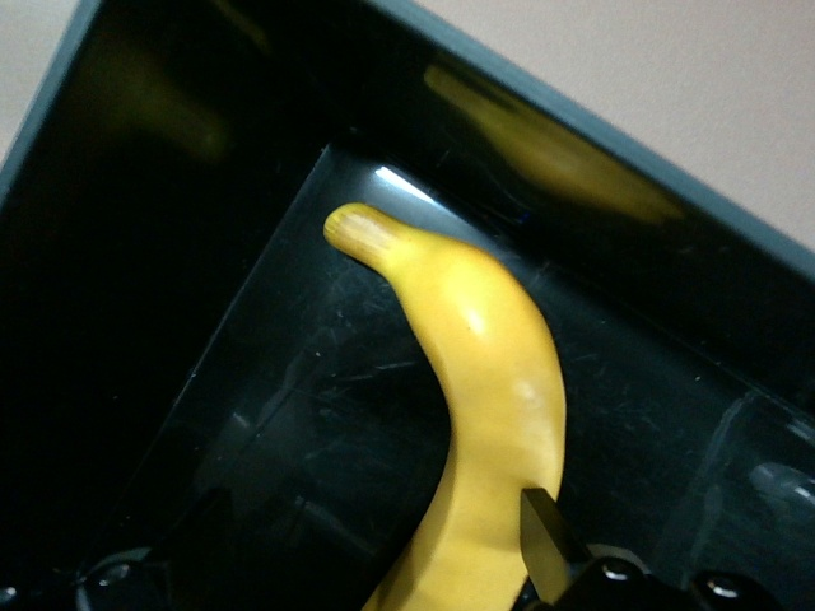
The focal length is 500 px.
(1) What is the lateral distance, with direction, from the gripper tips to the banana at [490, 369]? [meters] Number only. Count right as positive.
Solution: +0.034
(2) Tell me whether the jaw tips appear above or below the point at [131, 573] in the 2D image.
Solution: above
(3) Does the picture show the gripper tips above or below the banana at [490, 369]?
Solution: below
